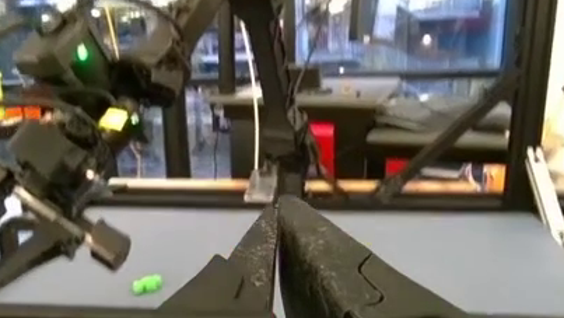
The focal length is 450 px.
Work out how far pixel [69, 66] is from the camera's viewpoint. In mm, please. ~358mm
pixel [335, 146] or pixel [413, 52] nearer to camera Pixel [335, 146]
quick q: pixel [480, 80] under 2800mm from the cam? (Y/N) N
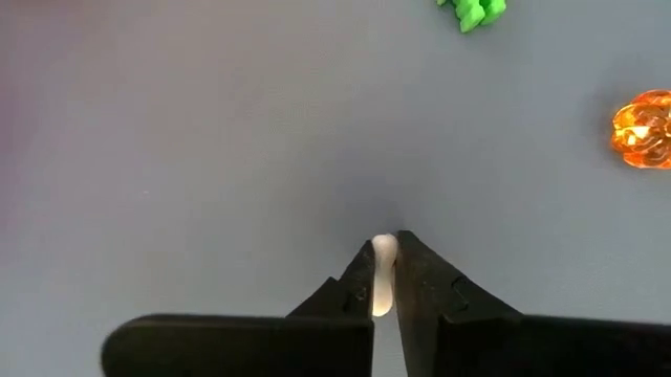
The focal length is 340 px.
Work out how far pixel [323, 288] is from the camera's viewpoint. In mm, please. ~68mm
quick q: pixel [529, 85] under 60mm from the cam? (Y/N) N
